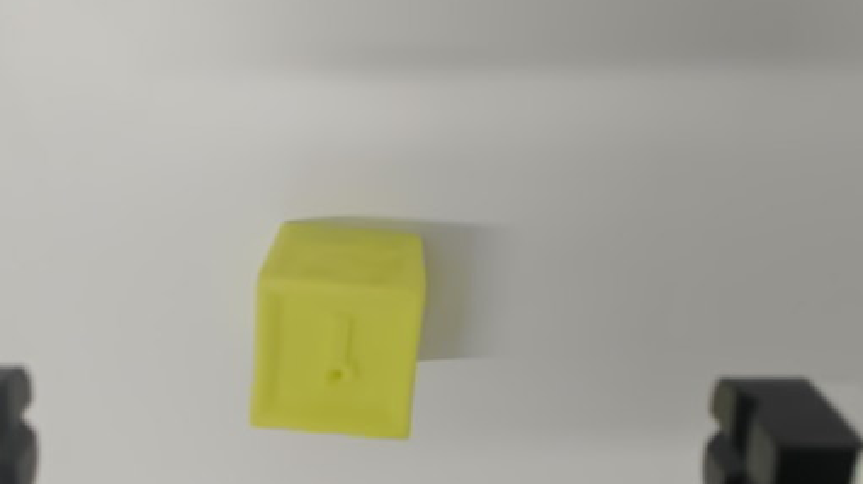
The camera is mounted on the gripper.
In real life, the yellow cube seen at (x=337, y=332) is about 7.6 cm long.
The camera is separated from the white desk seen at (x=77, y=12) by 30.4 cm.
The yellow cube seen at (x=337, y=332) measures 5.4 cm across.
